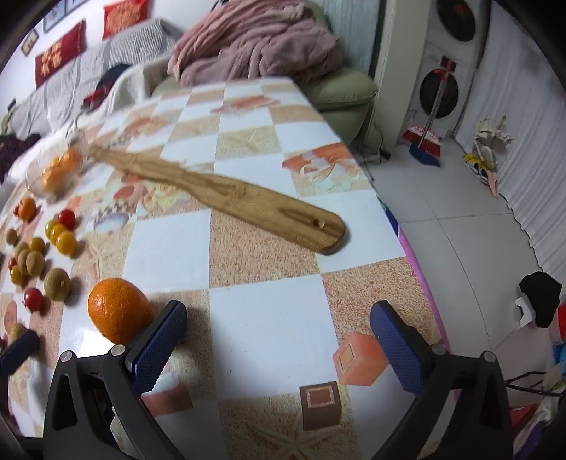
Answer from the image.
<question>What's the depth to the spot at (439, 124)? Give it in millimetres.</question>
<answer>Around 1368 millimetres.</answer>
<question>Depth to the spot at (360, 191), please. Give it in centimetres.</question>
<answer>Around 16.2 centimetres.</answer>
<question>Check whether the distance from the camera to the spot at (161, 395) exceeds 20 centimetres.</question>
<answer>Nope.</answer>
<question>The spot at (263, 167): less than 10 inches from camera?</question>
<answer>Yep.</answer>
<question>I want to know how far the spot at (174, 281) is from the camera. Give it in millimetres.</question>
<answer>Around 121 millimetres.</answer>
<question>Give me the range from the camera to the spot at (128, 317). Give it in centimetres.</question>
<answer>Around 7.9 centimetres.</answer>
